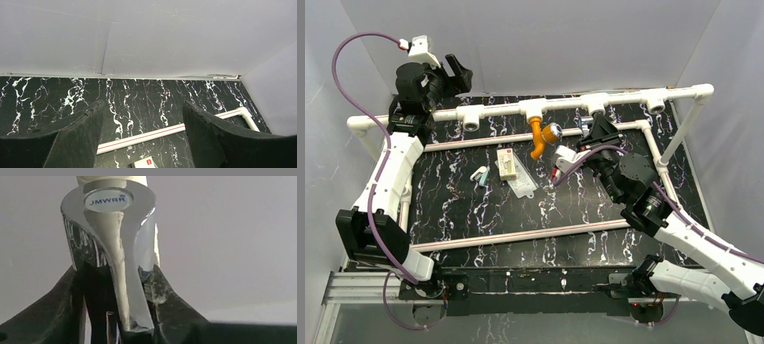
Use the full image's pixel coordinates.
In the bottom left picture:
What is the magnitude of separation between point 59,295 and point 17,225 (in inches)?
24.03

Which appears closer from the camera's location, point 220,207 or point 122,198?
point 122,198

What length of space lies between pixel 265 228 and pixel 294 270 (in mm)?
123

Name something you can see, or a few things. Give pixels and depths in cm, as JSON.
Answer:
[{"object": "silvery chrome faucet", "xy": [110, 242], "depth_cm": 11.4}]

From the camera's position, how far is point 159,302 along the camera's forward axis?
0.328 feet

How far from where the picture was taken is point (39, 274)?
0.731 metres

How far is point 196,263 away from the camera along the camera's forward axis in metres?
0.730

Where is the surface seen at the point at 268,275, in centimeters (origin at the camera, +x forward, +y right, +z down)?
(75.2, 24.6, 3.0)

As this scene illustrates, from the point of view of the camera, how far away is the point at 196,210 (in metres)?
0.666

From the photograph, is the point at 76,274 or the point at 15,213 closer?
the point at 76,274

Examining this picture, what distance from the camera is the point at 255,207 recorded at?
0.667 metres

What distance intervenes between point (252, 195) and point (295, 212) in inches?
3.74

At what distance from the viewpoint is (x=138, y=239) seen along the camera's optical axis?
119 mm

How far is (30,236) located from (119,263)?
61.4 cm

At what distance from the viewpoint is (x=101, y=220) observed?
0.401 feet

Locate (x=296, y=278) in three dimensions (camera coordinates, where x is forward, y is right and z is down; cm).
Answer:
(76.0, 30.7, 3.7)

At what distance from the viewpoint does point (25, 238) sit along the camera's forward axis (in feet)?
2.241

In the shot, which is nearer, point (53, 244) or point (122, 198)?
point (122, 198)
